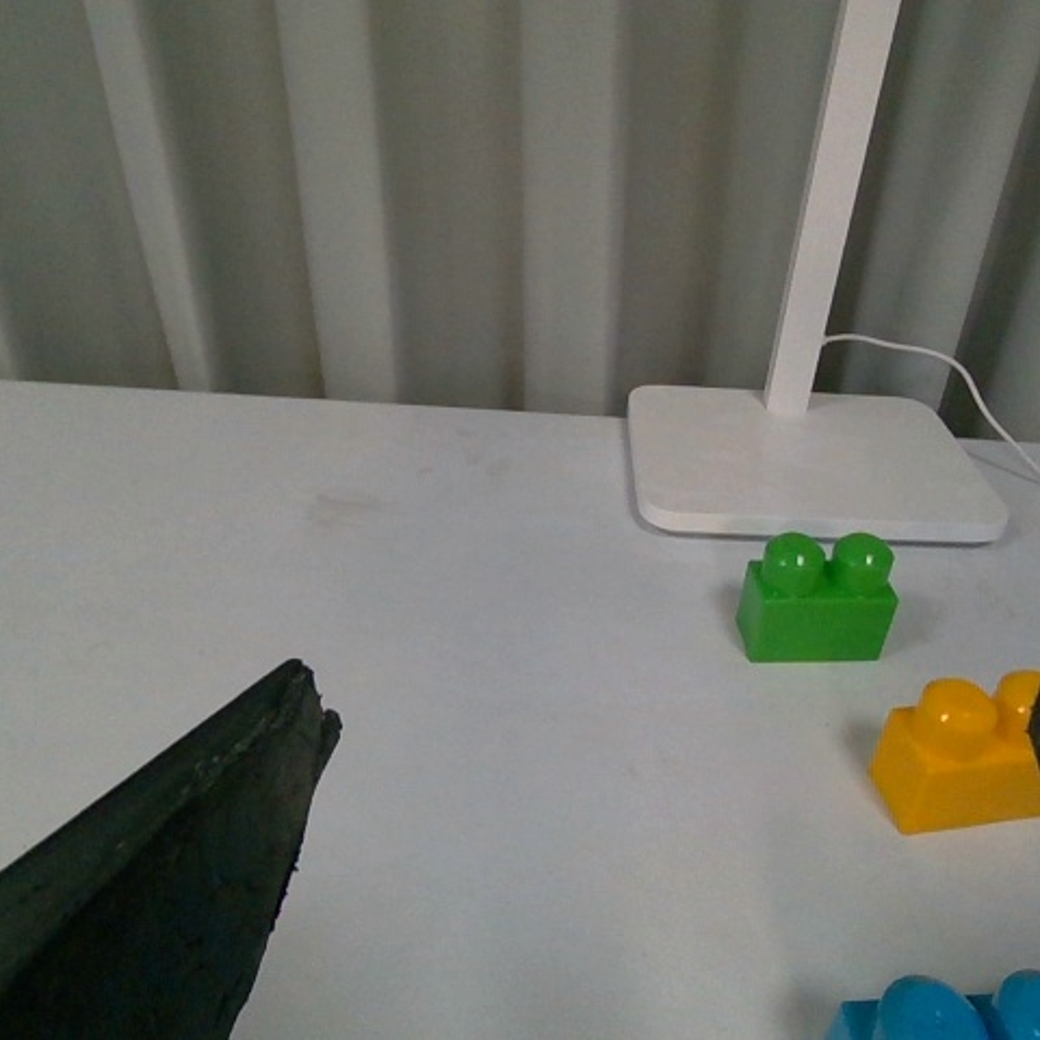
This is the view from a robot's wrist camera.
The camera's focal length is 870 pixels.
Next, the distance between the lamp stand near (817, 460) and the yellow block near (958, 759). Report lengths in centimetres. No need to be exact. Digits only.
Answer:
26
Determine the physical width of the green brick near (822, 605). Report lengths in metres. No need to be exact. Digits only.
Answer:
0.07
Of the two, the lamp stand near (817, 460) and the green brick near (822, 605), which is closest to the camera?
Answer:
green brick
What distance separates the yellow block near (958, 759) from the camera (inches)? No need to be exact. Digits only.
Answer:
12
